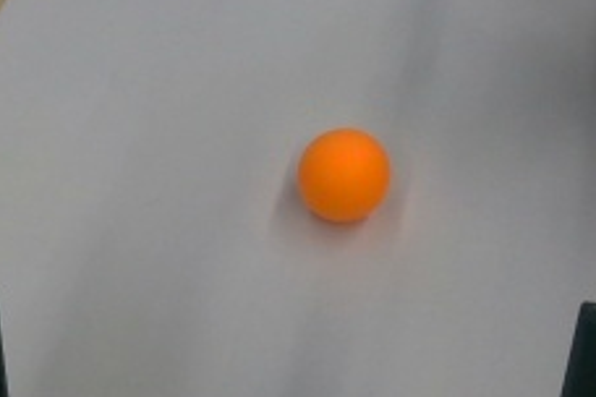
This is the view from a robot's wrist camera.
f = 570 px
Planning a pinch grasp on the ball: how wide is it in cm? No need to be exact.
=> 4
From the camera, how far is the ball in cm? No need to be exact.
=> 23
